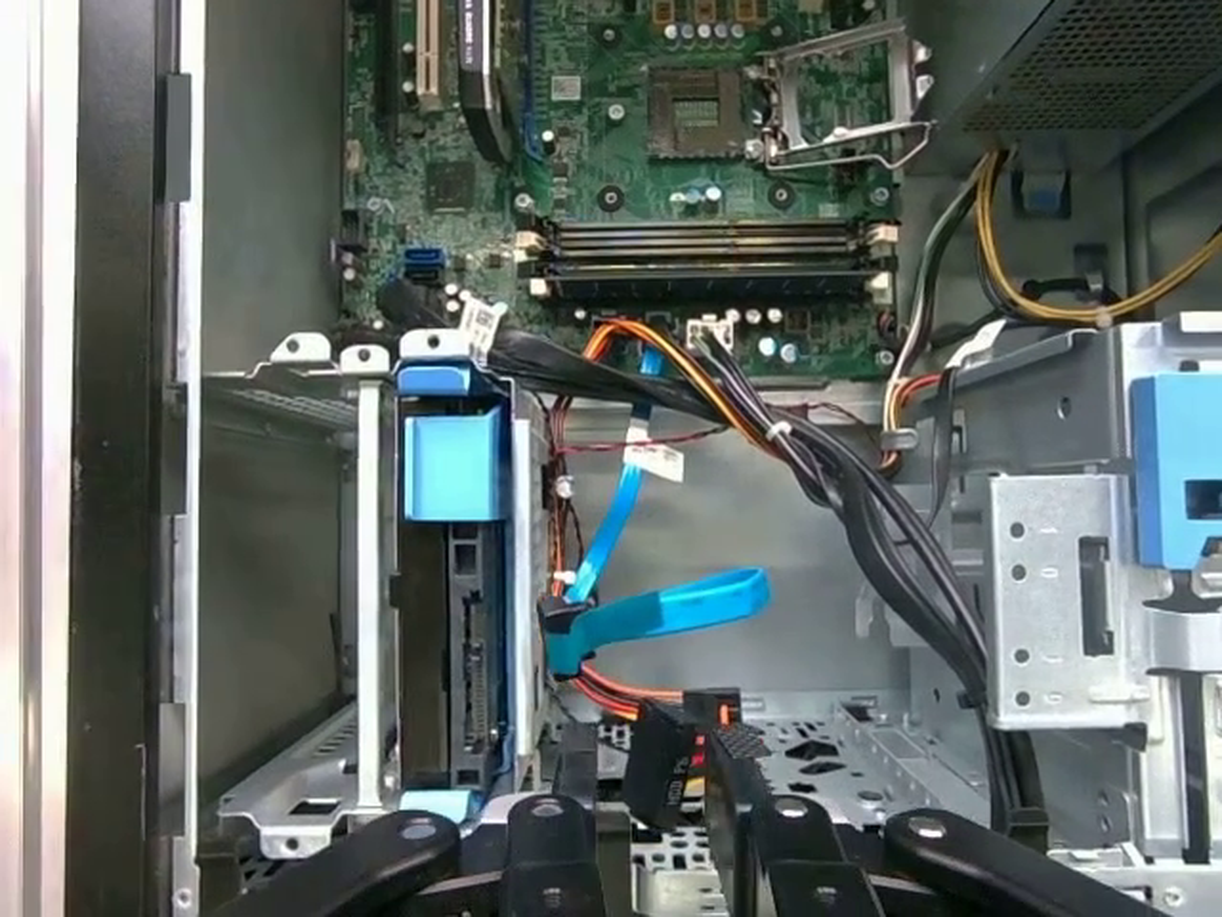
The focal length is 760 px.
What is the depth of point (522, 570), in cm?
19.8
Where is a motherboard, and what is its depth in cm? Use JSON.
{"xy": [554, 157], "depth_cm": 33.5}
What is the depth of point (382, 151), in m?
0.336
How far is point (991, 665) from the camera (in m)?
0.182
